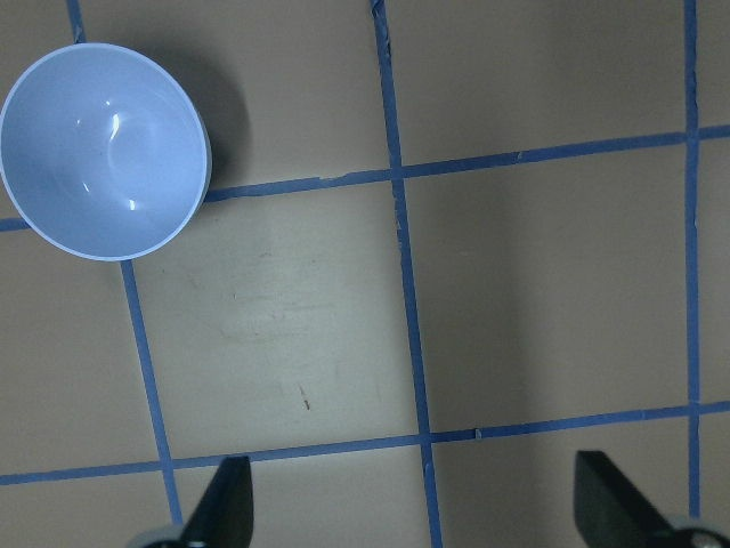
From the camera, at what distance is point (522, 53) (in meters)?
0.416

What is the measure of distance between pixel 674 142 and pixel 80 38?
19.05 inches

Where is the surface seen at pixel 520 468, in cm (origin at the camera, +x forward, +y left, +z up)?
(48.0, -13.9, -17.5)

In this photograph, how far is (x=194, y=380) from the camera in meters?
0.470

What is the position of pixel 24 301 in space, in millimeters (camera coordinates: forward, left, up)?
(459, 299, -22)

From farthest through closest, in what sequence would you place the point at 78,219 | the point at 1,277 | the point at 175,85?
1. the point at 1,277
2. the point at 78,219
3. the point at 175,85

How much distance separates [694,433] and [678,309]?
0.116 m

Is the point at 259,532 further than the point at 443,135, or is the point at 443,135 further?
the point at 259,532

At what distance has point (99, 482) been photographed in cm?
48.9

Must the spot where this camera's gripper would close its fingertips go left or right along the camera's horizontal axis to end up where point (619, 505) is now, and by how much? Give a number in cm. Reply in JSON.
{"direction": "right", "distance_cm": 4.4}

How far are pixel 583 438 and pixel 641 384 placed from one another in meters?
0.070

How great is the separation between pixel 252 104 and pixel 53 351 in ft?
0.914

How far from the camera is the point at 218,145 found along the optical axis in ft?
1.421

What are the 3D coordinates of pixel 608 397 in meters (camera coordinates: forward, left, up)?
(0.467, -0.212, -0.107)

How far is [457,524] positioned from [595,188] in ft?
1.065

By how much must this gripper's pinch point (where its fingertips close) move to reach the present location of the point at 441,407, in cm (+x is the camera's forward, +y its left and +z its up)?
(31.0, -5.3, -5.9)

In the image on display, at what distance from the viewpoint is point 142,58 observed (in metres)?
0.354

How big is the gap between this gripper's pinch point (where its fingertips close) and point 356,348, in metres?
0.303

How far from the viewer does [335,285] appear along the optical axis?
0.452 metres

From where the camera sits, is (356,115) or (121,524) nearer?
(356,115)

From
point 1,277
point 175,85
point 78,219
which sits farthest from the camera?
point 1,277

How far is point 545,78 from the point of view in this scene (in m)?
0.419

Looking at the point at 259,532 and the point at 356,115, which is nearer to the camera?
the point at 356,115

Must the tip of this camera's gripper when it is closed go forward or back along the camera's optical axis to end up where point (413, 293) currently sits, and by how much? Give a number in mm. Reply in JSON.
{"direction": "forward", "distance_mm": 292}

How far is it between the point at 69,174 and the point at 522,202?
365 millimetres

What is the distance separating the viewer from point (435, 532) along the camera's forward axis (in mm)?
493

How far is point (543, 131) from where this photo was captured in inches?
16.79
